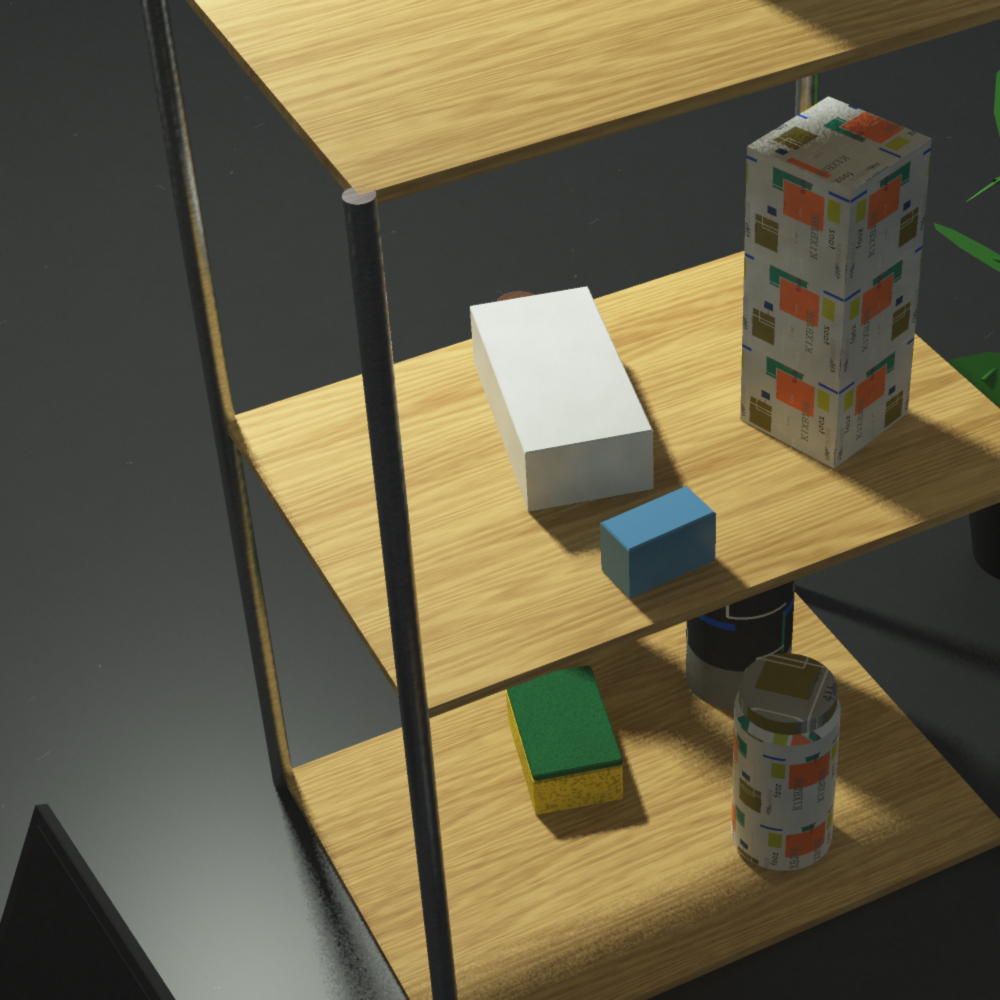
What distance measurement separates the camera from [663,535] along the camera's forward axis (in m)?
1.187

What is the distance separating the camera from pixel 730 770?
1528 mm

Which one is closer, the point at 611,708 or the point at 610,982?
the point at 610,982

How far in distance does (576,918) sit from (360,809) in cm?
17.9

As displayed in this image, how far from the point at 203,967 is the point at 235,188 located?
0.965 metres

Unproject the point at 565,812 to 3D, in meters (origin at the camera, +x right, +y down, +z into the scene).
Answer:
(0.045, 0.215, 1.506)

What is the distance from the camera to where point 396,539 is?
1055 millimetres

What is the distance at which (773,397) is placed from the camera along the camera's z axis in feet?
4.217

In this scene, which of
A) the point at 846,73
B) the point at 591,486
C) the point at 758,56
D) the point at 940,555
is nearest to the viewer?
the point at 758,56

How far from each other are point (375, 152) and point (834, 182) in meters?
0.305

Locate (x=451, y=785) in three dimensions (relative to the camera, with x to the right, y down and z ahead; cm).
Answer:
(-3.4, 20.0, 153.0)

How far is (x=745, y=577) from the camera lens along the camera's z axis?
1.210m

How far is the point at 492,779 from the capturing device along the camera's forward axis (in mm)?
1533

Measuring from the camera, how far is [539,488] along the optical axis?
1.253 metres

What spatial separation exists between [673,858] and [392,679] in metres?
0.381

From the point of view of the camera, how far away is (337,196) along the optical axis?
2.148 m

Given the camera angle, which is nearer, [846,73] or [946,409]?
[946,409]
